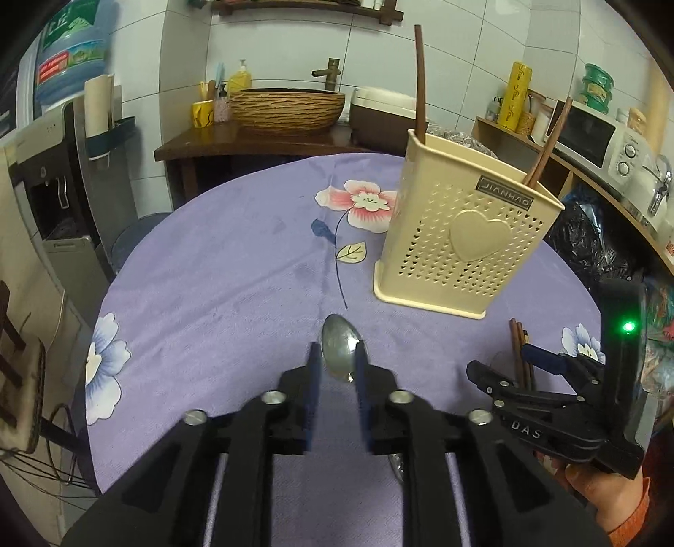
Input: The spot at pixel column 197, row 182 is less than 20 inches from camera, true?
Output: Nope
Input: I need to know: is the spot at pixel column 243, row 260 nearer the camera than the spot at pixel column 439, row 359 is?
Output: Nope
Input: I want to know how far the spot at pixel column 466, row 307 is from the camera. (Unit: inches) A rough figure will do.
Output: 10 inches
Input: When you look at this picture and think about how far things are from the camera, which would you say is nearer, the spot at pixel column 537, row 321 or the spot at pixel column 177, row 134?
Output: The spot at pixel column 537, row 321
Input: The spot at pixel column 289, row 313 is how far from the camera, in inches? A rough figure will do.
Output: 9 inches
